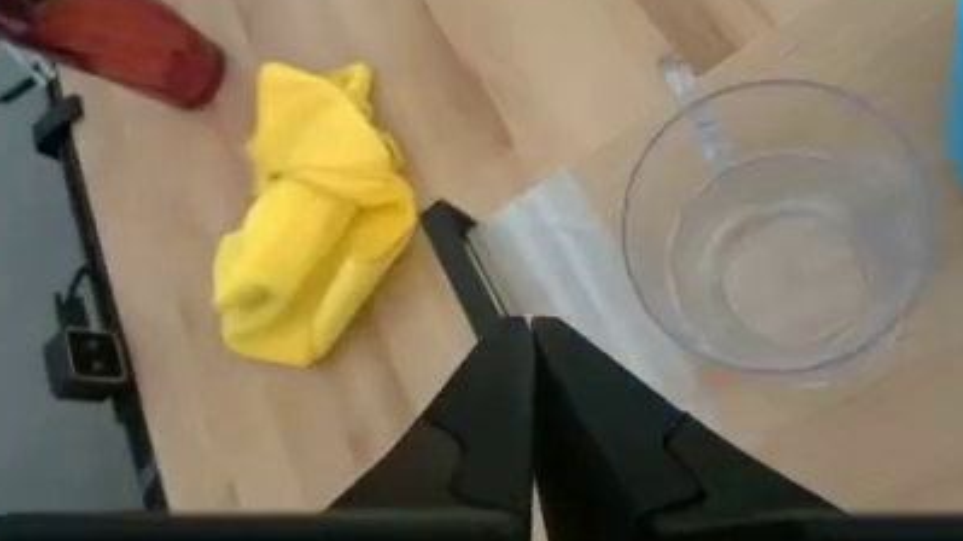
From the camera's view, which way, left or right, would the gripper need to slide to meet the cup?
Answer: Right
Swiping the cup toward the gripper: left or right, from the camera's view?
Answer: Left
